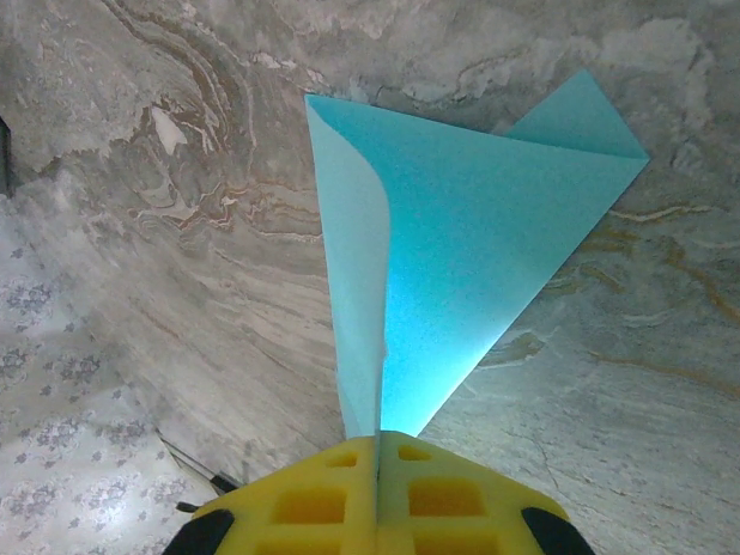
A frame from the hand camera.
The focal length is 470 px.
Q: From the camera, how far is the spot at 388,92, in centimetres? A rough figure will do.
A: Maybe 10 centimetres.
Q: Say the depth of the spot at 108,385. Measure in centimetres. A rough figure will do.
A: Maybe 66 centimetres.
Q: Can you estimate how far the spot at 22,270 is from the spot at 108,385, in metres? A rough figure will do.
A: Somewhere around 0.19 metres.
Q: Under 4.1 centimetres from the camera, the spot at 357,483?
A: no
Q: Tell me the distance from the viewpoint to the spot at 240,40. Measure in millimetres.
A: The camera is 126 millimetres from the spot at 240,40.
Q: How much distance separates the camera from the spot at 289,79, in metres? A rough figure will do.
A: The camera is 0.12 metres from the spot at 289,79.
